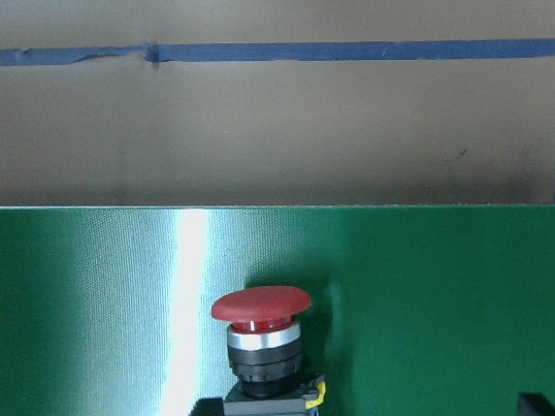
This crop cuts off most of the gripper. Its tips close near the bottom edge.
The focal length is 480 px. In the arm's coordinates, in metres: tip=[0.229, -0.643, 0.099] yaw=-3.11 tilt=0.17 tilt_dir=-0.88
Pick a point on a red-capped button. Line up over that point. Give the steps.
Red-capped button: at (260, 310)
Spot straight below the gripper: (371, 370)
Offset right in the picture ≈ -0.041 m
Offset up in the picture ≈ 0.029 m
Picture right, in the arm's axes = (cos(yaw), sin(yaw)) = (cos(-3.11), sin(-3.11)) = (-1.000, -0.032)
Picture up, in the arm's axes = (-sin(yaw), cos(yaw)) = (0.032, -1.000)
Move = offset right × picture right + offset up × picture up = -0.041 × (-1.000, -0.032) + 0.029 × (0.032, -1.000) = (0.042, -0.028) m
Target = tip + move = (0.229, -0.643) + (0.042, -0.028) = (0.271, -0.671) m
Distance to move = √(0.042² + (-0.028)²) = 0.050 m
Lined up before the move (within 0.02 m)? 0.050 ≥ 0.02, so no
